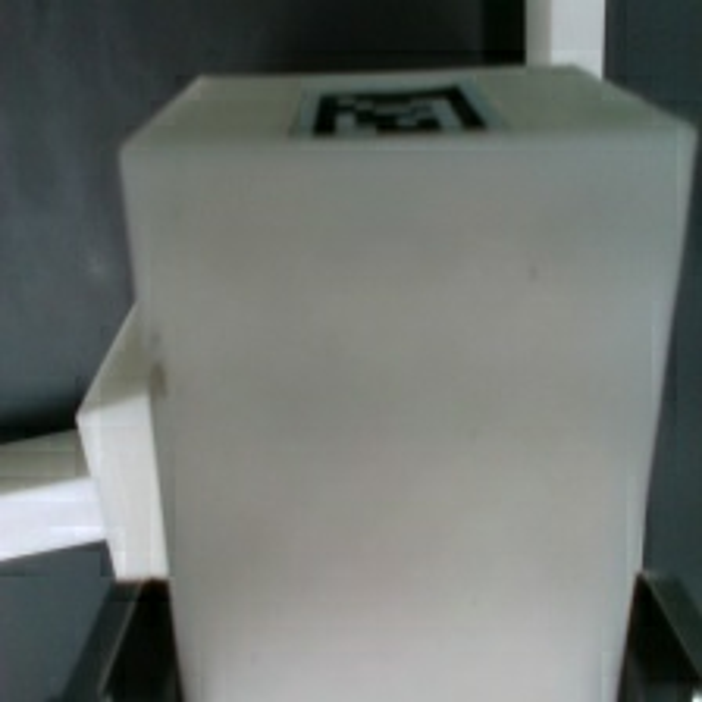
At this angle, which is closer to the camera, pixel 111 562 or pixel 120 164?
pixel 120 164

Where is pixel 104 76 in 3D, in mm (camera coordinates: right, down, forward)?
(-108, -65, 215)

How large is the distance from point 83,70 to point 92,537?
0.394 feet

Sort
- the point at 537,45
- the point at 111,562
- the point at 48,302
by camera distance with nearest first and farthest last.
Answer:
1. the point at 537,45
2. the point at 48,302
3. the point at 111,562

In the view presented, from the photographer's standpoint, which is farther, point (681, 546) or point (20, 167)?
point (681, 546)

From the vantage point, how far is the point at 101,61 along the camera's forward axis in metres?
0.214

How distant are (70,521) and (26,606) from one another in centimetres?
7.8

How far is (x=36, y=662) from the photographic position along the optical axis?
0.946 ft

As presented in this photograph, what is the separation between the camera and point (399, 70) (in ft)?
0.709

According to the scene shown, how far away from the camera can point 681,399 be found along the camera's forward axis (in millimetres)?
258

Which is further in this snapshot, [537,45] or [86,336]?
[86,336]

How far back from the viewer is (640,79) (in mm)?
219

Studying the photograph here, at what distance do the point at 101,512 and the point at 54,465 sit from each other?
28 mm

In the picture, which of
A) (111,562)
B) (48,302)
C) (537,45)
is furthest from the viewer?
(111,562)

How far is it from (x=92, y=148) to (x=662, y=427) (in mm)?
291

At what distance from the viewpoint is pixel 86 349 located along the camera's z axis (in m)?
0.245

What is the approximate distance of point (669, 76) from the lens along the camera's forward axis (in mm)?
219

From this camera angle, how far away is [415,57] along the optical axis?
0.706 feet

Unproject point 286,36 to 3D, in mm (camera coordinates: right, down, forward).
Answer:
(-30, -74, 212)

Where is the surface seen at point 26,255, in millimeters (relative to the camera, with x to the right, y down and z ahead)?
(-155, -24, 233)

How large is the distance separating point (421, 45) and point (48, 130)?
166 millimetres

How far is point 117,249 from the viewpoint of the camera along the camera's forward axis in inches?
9.18

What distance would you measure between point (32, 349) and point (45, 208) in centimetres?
4.3
